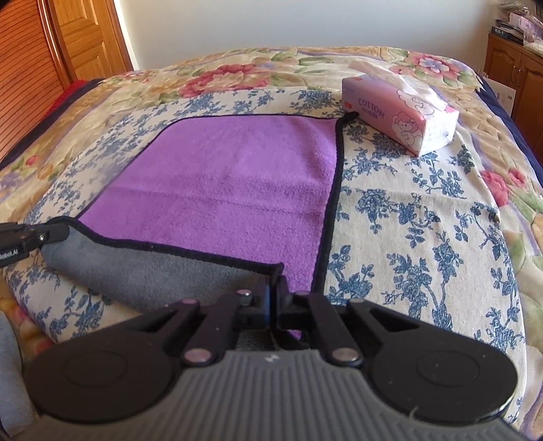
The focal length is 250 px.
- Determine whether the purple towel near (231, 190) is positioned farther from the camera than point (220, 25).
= No
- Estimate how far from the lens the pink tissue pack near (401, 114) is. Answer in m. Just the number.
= 0.250
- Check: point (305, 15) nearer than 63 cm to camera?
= No
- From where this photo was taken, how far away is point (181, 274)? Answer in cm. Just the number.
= 17.8
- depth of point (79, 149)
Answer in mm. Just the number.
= 457
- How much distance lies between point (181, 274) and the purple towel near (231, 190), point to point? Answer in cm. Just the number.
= 9.9
